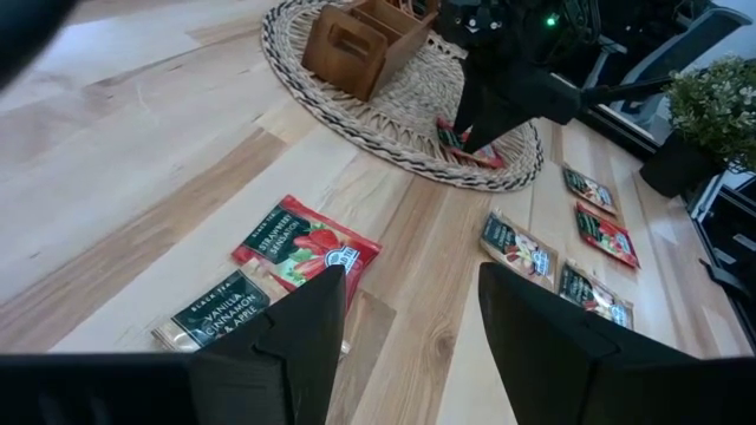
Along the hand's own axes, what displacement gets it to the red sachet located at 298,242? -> Move the gripper 6.4 centimetres to the left, 4.6 centimetres down and 13.1 centimetres forward.
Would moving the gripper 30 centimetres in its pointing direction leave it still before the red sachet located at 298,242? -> No.
